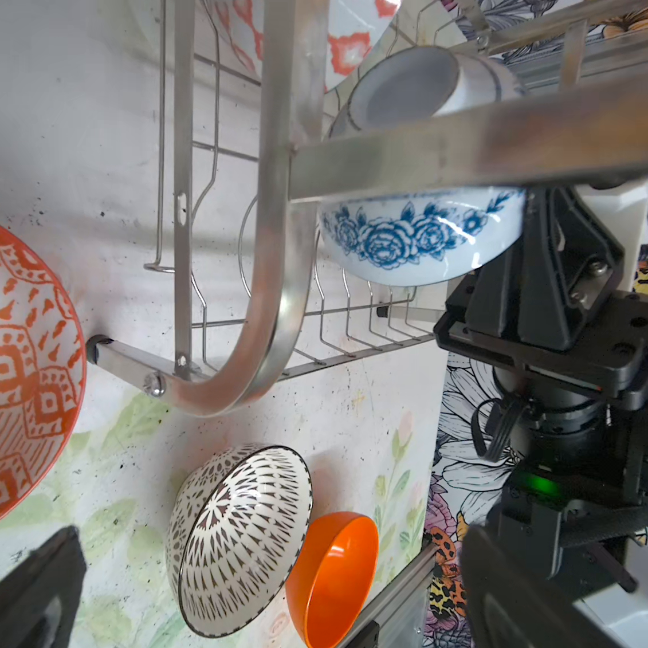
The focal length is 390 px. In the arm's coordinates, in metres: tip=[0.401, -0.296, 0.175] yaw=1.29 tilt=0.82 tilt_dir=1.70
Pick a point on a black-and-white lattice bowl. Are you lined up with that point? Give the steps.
Black-and-white lattice bowl: at (238, 536)
Spot straight below the gripper: (55, 395)
Gap right in the image ≈ 0.108 m
Gap up in the image ≈ -0.125 m
Image right, in the arm's axes = (cos(yaw), sin(yaw)) = (cos(1.29), sin(1.29)) = (0.277, 0.961)
Image up, in the arm's axes = (-sin(yaw), cos(yaw)) = (-0.961, 0.277)
Move = gap right × image right + gap up × image up = 0.108 × (0.277, 0.961) + (-0.125) × (-0.961, 0.277) = (0.150, 0.069) m
Target = tip + move = (0.401, -0.296) + (0.150, 0.069) = (0.551, -0.227) m
Length of the move = √(0.150² + 0.069²) = 0.165 m
Lined up (within 0.02 m)? 0.165 ≥ 0.02, so no
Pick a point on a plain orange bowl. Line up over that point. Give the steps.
Plain orange bowl: at (332, 577)
Spot straight below the gripper: (55, 395)
Gap right in the image ≈ 0.220 m
Gap up in the image ≈ -0.222 m
Image right, in the arm's axes = (cos(yaw), sin(yaw)) = (cos(1.29), sin(1.29)) = (0.277, 0.961)
Image up, in the arm's axes = (-sin(yaw), cos(yaw)) = (-0.961, 0.277)
Move = gap right × image right + gap up × image up = 0.220 × (0.277, 0.961) + (-0.222) × (-0.961, 0.277) = (0.274, 0.150) m
Target = tip + move = (0.401, -0.296) + (0.274, 0.150) = (0.675, -0.146) m
Length of the move = √(0.274² + 0.150²) = 0.312 m
Lined up before moving (within 0.02 m)? 0.312 ≥ 0.02, so no
